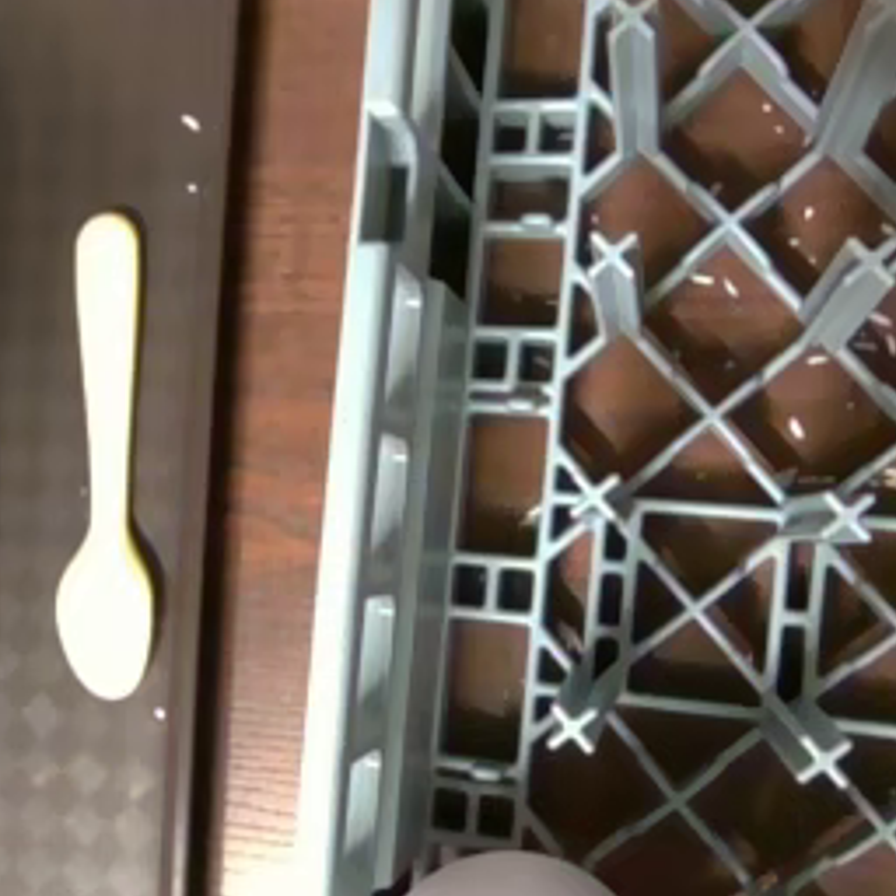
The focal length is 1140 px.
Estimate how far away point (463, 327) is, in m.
0.329
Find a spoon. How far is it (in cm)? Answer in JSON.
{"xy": [106, 600], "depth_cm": 37.6}
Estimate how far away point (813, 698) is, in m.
0.308
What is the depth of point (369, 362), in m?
0.258
